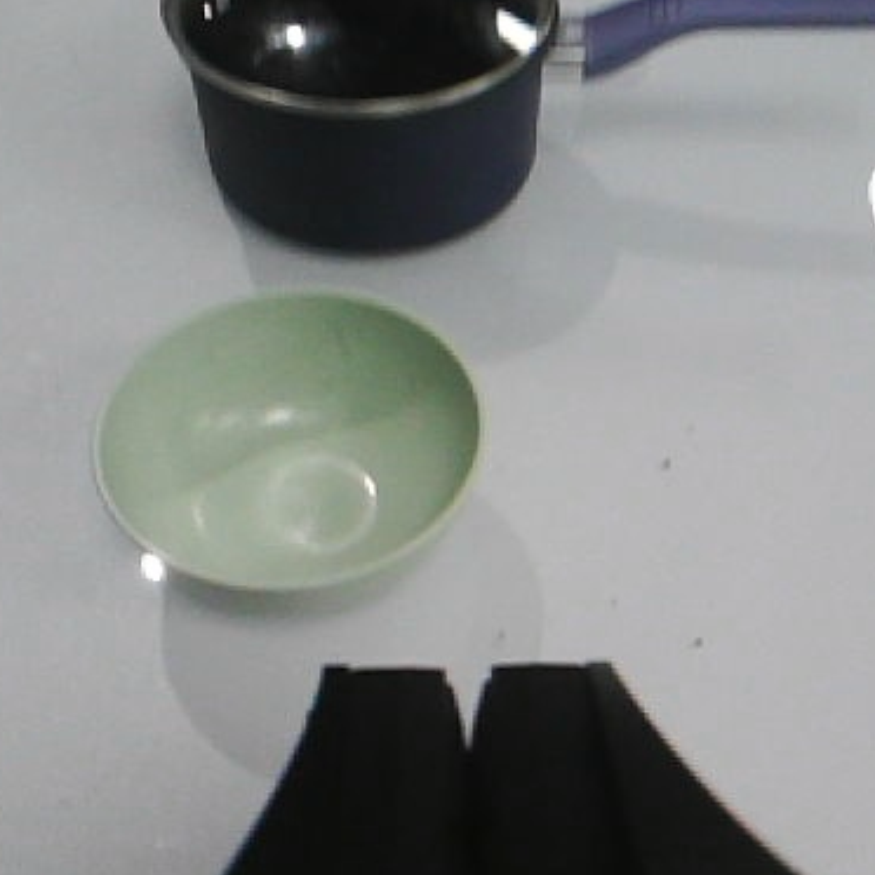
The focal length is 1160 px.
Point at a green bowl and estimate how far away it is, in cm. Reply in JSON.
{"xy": [290, 443], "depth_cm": 47.1}
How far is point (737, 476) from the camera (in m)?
0.46
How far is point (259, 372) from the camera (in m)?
0.47
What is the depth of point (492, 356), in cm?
50.1
